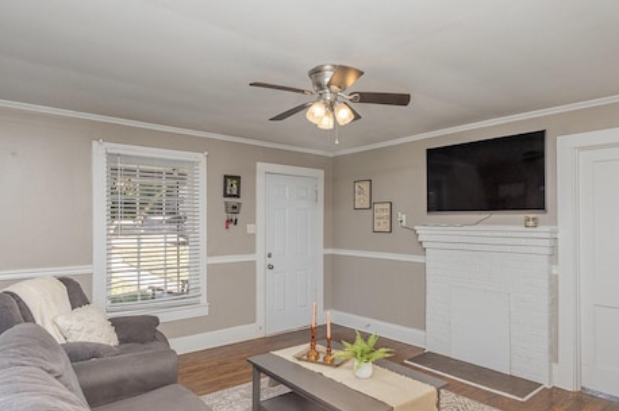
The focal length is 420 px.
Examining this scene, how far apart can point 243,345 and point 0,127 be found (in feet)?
9.83

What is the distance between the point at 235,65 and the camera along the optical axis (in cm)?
267

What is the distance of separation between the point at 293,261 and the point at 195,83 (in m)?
2.83

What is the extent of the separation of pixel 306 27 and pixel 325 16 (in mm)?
144

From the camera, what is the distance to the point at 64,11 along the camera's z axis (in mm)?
2048

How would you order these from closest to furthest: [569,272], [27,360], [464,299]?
1. [27,360]
2. [569,272]
3. [464,299]

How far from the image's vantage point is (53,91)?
3.23 metres

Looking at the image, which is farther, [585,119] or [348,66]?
[585,119]

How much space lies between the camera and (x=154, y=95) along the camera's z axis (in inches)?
130

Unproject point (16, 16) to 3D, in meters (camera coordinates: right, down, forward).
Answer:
(-1.39, -0.90, 2.11)

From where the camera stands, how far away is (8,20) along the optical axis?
7.05 feet

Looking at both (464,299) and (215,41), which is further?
(464,299)

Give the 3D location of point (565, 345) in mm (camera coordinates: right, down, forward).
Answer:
(2147, 1172, 3353)

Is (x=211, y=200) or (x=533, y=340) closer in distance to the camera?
(x=533, y=340)

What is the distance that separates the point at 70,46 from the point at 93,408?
1.96 m

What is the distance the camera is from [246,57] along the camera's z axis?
254 centimetres

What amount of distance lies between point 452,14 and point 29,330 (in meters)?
2.36

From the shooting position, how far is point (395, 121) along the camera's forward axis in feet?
13.1

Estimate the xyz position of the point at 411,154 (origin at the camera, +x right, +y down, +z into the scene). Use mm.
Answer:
(1154, -563, 4671)

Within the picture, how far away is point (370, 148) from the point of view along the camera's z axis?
5145 millimetres

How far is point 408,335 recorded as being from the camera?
15.1ft

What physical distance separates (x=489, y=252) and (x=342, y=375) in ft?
7.01

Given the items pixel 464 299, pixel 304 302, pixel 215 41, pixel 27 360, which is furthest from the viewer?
pixel 304 302
